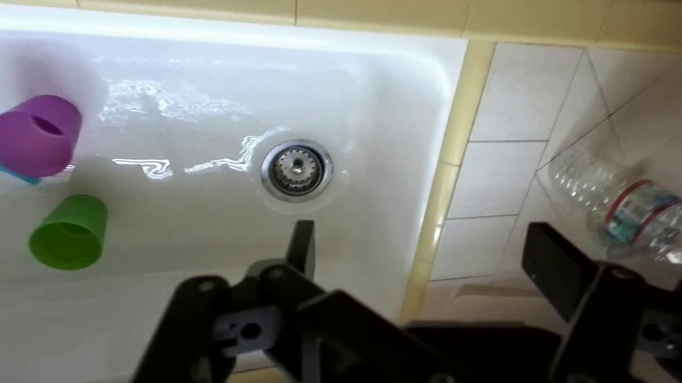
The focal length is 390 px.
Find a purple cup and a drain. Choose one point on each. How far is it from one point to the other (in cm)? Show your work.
Purple cup: at (41, 148), depth ≈ 47.1 cm
Drain: at (297, 164), depth ≈ 60.7 cm
Difference across the image ≈ 29.1 cm
Depth difference = 60.7 − 47.1 = 13.6 cm
Total distance = √(difference across the image² + depth difference²) = √(29.1² + 13.6²) = 32.1 cm
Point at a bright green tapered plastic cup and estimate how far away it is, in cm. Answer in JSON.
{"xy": [67, 238], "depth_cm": 52.3}
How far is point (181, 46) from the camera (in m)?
0.47
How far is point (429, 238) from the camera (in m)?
0.52
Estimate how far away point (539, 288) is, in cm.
14.8
